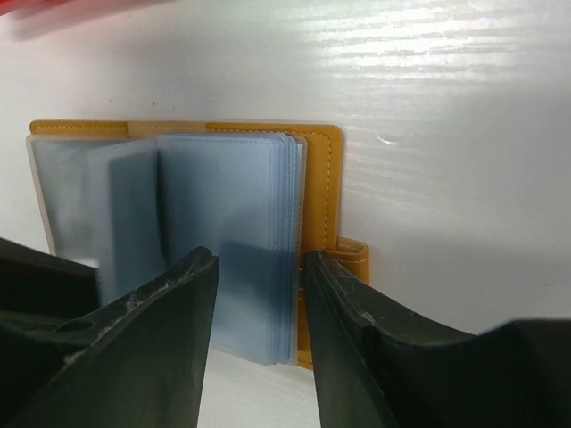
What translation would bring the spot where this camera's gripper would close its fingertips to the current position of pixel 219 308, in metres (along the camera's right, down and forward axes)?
(-0.019, 0.024, 0.018)

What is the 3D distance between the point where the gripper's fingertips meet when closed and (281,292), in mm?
17

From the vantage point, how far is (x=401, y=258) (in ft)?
0.474

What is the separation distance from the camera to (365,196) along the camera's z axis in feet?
0.476

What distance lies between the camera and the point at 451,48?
122mm

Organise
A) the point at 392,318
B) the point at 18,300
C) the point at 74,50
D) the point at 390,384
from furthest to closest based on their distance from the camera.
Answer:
the point at 74,50
the point at 18,300
the point at 392,318
the point at 390,384

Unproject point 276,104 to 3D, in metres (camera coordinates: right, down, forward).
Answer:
(-0.004, -0.043, 0.151)

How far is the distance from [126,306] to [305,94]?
99 mm

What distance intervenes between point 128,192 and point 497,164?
0.129m

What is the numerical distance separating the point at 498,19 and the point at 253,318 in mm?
135

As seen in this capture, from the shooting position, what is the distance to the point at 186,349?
0.336 ft

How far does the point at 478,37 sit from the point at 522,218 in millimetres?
58

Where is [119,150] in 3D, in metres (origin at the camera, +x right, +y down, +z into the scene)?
(-0.062, -0.024, 0.140)

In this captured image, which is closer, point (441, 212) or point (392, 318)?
point (392, 318)

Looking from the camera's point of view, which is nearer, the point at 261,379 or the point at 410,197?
the point at 410,197

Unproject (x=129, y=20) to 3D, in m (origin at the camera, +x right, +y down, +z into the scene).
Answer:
(-0.071, -0.089, 0.171)

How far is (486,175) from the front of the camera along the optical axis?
127 millimetres

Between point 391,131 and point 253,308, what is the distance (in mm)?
87

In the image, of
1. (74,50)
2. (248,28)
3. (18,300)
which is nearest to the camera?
(18,300)

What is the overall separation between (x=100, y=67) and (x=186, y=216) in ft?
0.302

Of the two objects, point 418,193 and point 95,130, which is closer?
point 418,193

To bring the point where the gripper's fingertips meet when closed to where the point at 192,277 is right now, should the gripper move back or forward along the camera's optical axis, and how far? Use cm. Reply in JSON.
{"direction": "back", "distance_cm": 4.0}

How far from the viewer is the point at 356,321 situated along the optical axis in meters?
0.081

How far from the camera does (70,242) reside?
6.84 inches

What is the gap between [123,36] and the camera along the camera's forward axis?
17.4 centimetres

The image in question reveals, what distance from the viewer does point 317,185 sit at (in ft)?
0.487

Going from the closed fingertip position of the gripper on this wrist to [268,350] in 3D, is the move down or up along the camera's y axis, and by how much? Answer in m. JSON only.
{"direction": "down", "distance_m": 0.040}
